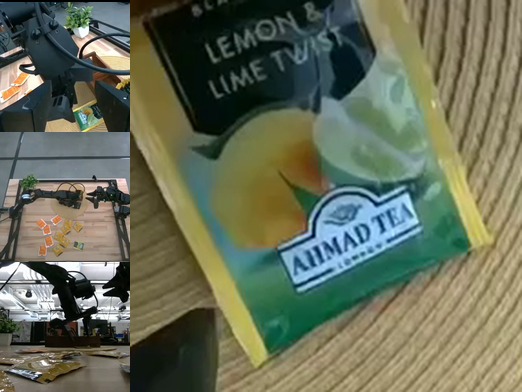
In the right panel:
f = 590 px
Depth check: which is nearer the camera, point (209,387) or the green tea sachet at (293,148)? Point (209,387)
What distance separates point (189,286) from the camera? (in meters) 0.130 m
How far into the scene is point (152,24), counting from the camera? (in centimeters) 11.9 cm
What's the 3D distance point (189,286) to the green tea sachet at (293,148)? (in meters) 0.038 m
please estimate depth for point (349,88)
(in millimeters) 132 mm
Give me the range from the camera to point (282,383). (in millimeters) 139 mm
